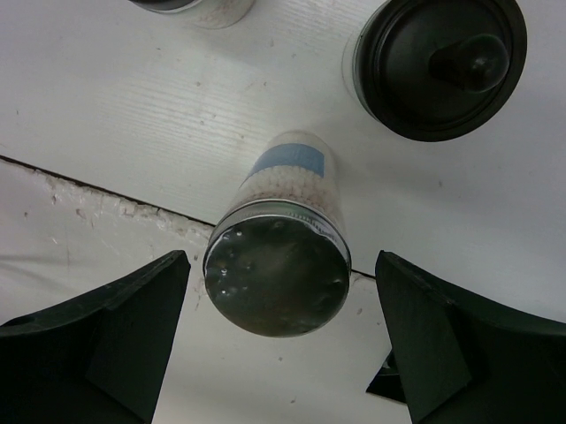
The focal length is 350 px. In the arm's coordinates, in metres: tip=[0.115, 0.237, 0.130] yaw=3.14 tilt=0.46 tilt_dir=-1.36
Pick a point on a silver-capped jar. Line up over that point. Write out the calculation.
Silver-capped jar: pixel (277, 281)
Going straight down, the gripper lands at: (279, 259)
Offset right in the image ≈ 0.002 m
Offset up in the image ≈ 0.002 m
Image right, in the arm's axes = (cos(yaw), sin(yaw)) = (cos(3.14), sin(3.14)) = (-1.000, 0.002)
Image up, in the arm's axes = (-sin(yaw), cos(yaw)) = (-0.002, -1.000)
Move = offset right × image right + offset up × image up = 0.002 × (-1.000, 0.002) + 0.002 × (-0.002, -1.000) = (-0.002, -0.002) m
Target = tip + move = (0.115, 0.237) + (-0.002, -0.002) = (0.113, 0.235) m
Length of the move = √((-0.002)² + (-0.002)²) = 0.003 m
Lined up to begin with (within 0.02 m)? 0.003 < 0.02, so yes
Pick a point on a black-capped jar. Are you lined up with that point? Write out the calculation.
Black-capped jar: pixel (440, 66)
Going straight down, the gripper lands at: (279, 259)
Offset right in the image ≈ 0.056 m
Offset up in the image ≈ 0.076 m
Image right, in the arm's axes = (cos(yaw), sin(yaw)) = (cos(3.14), sin(3.14)) = (-1.000, 0.002)
Image up, in the arm's axes = (-sin(yaw), cos(yaw)) = (-0.002, -1.000)
Move = offset right × image right + offset up × image up = 0.056 × (-1.000, 0.002) + 0.076 × (-0.002, -1.000) = (-0.056, -0.076) m
Target = tip + move = (0.115, 0.237) + (-0.056, -0.076) = (0.059, 0.161) m
Length of the move = √((-0.056)² + (-0.076)²) = 0.094 m
Lined up (within 0.02 m)? 0.094 ≥ 0.02, so no
